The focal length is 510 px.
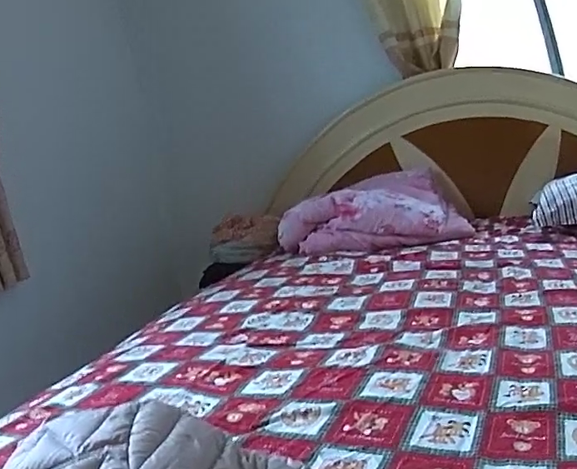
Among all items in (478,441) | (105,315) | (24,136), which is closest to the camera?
(478,441)

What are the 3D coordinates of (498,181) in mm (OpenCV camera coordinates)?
(771, -223, 1760)

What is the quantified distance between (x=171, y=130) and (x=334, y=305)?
1.48 meters

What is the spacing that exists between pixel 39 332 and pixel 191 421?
1454 mm

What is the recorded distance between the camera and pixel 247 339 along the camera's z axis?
3.124ft

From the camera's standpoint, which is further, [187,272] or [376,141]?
[187,272]

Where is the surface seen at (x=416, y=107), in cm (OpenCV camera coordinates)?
(48.5, -48.1, 182.1)

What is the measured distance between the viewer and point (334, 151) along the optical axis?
198.6 cm

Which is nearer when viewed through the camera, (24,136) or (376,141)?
(24,136)

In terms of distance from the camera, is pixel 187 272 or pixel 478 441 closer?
pixel 478 441

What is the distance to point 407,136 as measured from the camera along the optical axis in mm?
1859

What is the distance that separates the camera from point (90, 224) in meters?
1.89

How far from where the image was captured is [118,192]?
2.05 metres

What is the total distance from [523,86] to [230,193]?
1.30 metres

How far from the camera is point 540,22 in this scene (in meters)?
1.68

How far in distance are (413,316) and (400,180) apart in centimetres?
92.6

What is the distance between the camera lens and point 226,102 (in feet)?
7.04

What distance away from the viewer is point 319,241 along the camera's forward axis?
156.6cm

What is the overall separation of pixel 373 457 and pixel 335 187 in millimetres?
1557

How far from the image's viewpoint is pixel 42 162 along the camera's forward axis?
67.44 inches

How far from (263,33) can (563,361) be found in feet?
5.78

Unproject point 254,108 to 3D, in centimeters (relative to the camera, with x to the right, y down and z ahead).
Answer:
(-12.4, -53.1, 211.1)

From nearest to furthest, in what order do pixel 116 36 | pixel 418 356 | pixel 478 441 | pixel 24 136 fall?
pixel 478 441 → pixel 418 356 → pixel 24 136 → pixel 116 36
